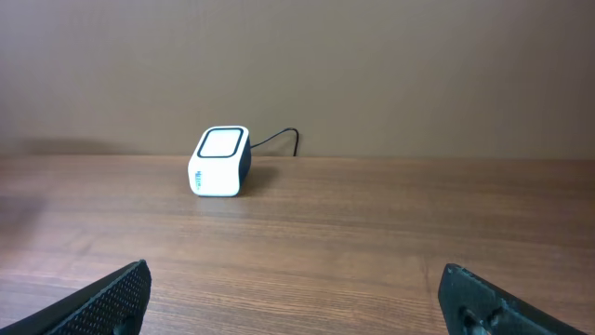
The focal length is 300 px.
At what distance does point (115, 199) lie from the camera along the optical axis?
0.529 metres

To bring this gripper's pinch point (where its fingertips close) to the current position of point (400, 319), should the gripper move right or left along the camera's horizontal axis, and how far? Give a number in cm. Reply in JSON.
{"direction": "right", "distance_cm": 10.0}

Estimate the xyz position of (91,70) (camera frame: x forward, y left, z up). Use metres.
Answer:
(0.646, 0.439, 0.208)

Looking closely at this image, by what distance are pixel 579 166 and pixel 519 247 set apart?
29.8cm

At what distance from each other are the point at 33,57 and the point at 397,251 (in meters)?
0.831

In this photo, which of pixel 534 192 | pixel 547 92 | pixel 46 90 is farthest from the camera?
pixel 46 90

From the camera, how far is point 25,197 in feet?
1.828

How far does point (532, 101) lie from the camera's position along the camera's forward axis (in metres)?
0.516

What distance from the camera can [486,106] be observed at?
0.532 meters

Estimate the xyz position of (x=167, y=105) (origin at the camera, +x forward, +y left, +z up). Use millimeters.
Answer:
(650, 274, 132)

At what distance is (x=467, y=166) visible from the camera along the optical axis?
54.8cm

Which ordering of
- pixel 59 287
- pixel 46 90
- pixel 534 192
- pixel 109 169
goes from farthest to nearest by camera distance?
pixel 46 90 → pixel 109 169 → pixel 534 192 → pixel 59 287

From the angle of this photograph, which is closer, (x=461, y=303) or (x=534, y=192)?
(x=461, y=303)

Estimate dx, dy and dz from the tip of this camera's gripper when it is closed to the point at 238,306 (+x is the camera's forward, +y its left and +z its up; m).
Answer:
(0.213, 0.057, -0.109)

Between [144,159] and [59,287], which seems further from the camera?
[144,159]

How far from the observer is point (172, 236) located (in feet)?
1.379

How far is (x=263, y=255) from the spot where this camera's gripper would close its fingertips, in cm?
29.2

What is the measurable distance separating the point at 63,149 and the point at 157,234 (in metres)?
0.530

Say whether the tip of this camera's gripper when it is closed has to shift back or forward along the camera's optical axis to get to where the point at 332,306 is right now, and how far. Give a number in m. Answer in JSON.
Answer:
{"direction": "forward", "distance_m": 0.205}

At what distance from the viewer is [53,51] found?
0.643 meters

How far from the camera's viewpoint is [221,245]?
398 mm

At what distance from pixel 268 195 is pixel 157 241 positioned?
7.01 inches

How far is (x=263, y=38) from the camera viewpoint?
1.808 feet

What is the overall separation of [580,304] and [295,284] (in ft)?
0.897

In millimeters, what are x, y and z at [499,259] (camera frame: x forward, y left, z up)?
(341, -234, -106)

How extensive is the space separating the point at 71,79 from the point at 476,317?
2.742 ft

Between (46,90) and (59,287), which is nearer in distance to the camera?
(59,287)
